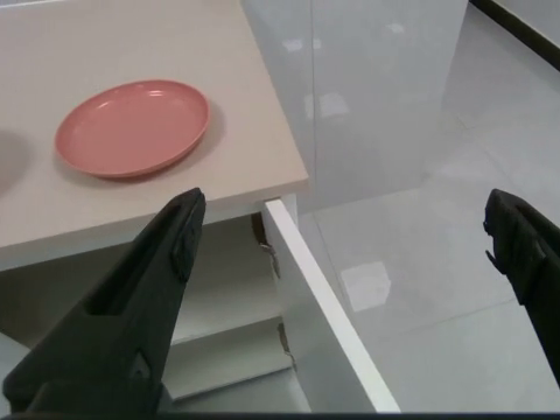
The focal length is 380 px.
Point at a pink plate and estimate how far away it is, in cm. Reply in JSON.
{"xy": [135, 127], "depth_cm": 45.3}
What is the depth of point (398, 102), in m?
1.127
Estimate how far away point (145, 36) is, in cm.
60.0
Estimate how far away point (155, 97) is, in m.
0.477
